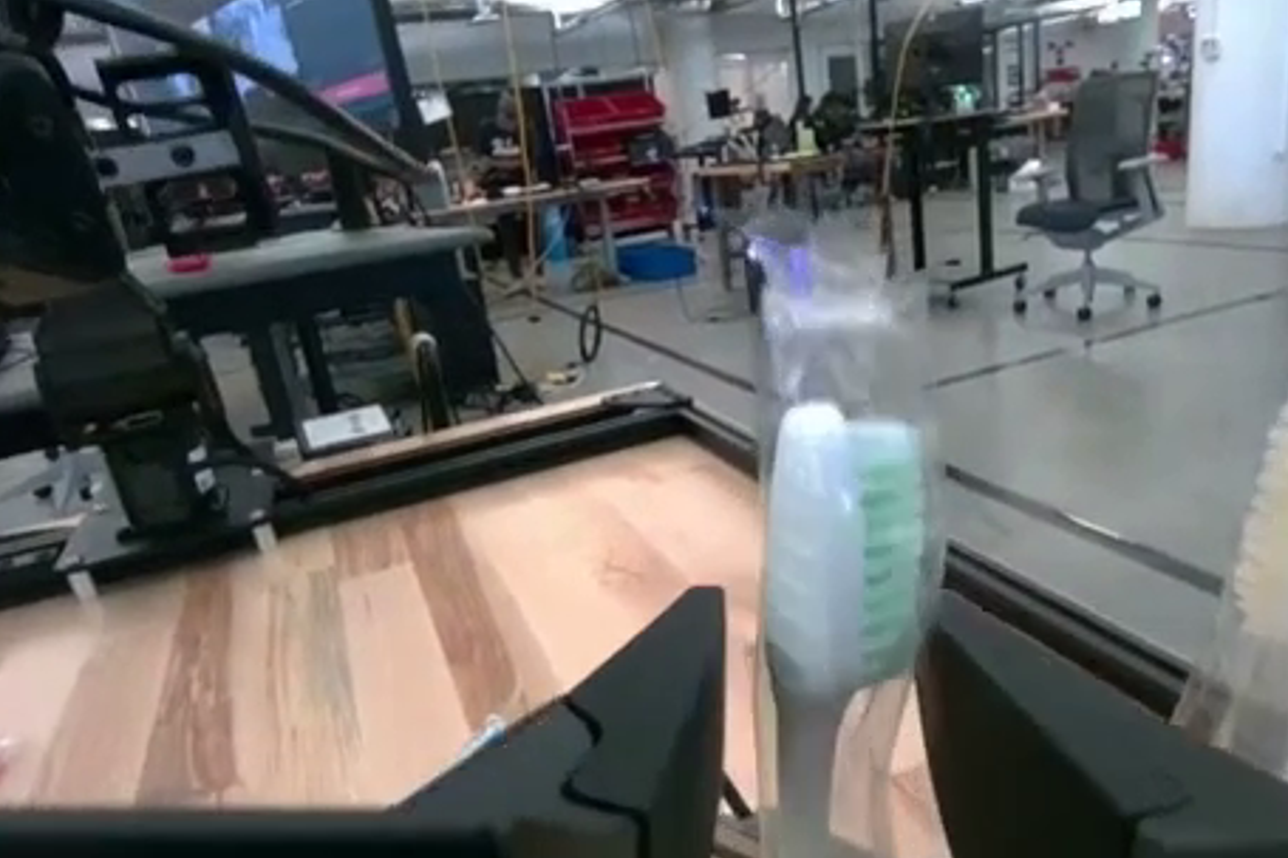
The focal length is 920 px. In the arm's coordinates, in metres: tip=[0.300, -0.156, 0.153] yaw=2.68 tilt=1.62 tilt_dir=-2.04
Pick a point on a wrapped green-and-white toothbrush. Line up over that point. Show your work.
Wrapped green-and-white toothbrush: at (844, 593)
Where the gripper would land: below the image
Offset right in the image ≈ 0.002 m
Offset up in the image ≈ -0.015 m (measured parallel to the ground, though from here the point appears above the landing spot)
Image right, in the arm's axes = (cos(yaw), sin(yaw)) = (cos(2.68), sin(2.68)) = (-0.895, 0.445)
Image up, in the arm's axes = (-sin(yaw), cos(yaw)) = (-0.445, -0.895)
Move = offset right × image right + offset up × image up = 0.002 × (-0.895, 0.445) + (-0.015) × (-0.445, -0.895) = (0.005, 0.014) m
Target = tip + move = (0.300, -0.156) + (0.005, 0.014) = (0.305, -0.142) m
Distance to move = √(0.005² + 0.014²) = 0.015 m
Already lined up (within 0.02 m)? 0.015 < 0.02, so yes
